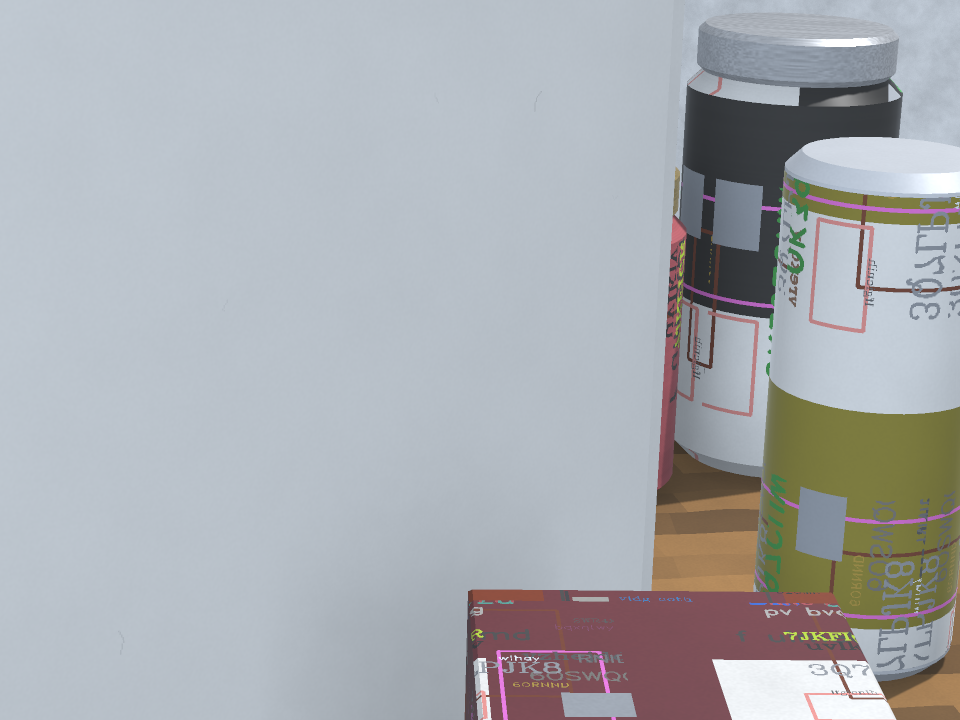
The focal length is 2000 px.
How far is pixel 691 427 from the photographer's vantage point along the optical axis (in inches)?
26.12

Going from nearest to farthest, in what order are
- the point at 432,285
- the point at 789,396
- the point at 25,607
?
1. the point at 25,607
2. the point at 432,285
3. the point at 789,396

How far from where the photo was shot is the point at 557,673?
356mm

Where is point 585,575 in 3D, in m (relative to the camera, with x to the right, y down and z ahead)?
(0.023, 0.047, 0.438)

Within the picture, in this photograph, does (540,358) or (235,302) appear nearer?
(235,302)

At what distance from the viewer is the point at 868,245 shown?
0.481 meters

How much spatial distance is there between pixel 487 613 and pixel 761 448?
286mm

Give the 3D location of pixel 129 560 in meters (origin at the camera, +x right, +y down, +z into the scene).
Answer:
(-0.063, 0.036, 0.358)

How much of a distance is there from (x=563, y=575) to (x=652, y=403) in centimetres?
4.3

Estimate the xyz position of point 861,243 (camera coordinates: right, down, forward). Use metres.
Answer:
(0.092, -0.028, 0.481)

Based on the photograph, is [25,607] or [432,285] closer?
[25,607]

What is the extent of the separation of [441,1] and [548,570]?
128 mm

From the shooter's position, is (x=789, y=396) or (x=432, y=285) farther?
(x=789, y=396)

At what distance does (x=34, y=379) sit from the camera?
1.104 ft

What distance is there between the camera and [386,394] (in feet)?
1.273

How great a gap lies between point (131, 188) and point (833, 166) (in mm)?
206

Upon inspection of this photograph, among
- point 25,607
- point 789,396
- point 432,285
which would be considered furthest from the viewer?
point 789,396

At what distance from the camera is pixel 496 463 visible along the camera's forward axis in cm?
41.2

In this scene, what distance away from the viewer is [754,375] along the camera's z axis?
0.644m

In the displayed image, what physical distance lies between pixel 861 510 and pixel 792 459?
0.022 metres

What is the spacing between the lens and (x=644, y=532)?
0.453m

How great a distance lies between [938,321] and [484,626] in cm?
16.9

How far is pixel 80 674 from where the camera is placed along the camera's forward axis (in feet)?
1.173
